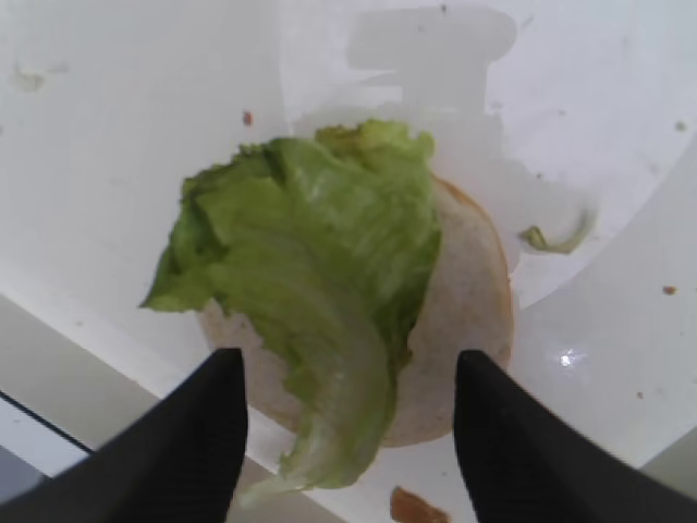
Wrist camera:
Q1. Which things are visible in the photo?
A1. A lettuce leaf, a round piece of bread, small food scraps, a white surface and two dark gripper fingers are visible.

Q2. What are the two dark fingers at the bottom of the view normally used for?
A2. Grasping and holding objects

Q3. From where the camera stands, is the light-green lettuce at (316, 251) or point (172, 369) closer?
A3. The light-green lettuce at (316, 251)

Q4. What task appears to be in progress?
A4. Assembling a sandwich or burger

